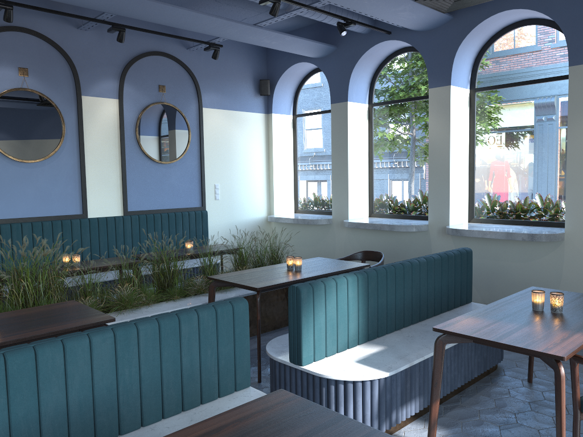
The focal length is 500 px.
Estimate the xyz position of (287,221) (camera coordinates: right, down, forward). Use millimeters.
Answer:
(-66, 40, 7797)

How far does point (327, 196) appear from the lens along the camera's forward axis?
8229mm

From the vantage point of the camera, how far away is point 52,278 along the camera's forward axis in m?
4.03

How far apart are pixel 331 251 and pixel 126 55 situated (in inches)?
155

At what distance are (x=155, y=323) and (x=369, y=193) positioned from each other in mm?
5573

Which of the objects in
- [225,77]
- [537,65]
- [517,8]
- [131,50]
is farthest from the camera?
[225,77]

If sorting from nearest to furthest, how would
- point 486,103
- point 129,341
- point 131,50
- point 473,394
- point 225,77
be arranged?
point 129,341
point 473,394
point 486,103
point 131,50
point 225,77

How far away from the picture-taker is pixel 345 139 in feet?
23.7

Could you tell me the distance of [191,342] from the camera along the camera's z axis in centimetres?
253

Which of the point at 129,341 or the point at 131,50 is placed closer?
the point at 129,341

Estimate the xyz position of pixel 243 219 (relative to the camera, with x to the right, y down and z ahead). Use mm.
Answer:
(-777, 14, 8151)

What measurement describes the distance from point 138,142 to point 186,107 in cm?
95

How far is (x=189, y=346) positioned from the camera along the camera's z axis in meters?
2.52

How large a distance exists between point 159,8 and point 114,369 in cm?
428

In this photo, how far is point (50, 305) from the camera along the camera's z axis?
11.5 feet

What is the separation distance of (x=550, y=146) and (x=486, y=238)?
1254mm

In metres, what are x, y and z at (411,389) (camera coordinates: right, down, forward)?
(0.76, 1.09, 3.22)

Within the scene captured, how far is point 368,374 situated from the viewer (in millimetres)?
2975

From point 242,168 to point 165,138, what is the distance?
143cm

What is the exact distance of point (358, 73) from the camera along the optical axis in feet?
23.5

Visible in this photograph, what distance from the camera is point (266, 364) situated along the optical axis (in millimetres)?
4385

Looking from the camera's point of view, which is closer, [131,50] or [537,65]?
[537,65]

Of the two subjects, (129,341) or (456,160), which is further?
(456,160)
